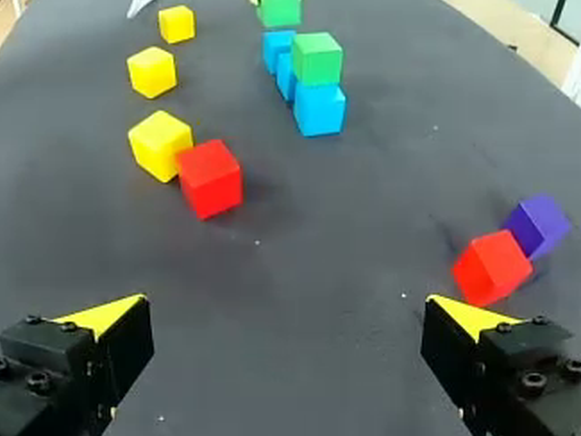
Q1. Turn the image upside down: which of the green cube at (x=319, y=56) or the yellow cube at (x=159, y=136) would now appear lower?
A1. the green cube

Q2. Is the list [the yellow cube at (x=159, y=136), the purple cube at (x=537, y=222)] already sorted by image x from largest to smallest, with x growing rightward?
A2. no

Q3. Leave the leftmost of the two items and take the other. Which one gets taken, the green cube at (x=319, y=56) or the purple cube at (x=537, y=222)?
A3. the purple cube

Q4. If this image were rotated a full 360 degrees, on which side of the green cube at (x=319, y=56) would the red cube at (x=208, y=168) be, left or right?
A4. left

Q5. Reading the image from its top edge downward, does the purple cube at (x=537, y=222) come after the green cube at (x=319, y=56)?
A5. yes

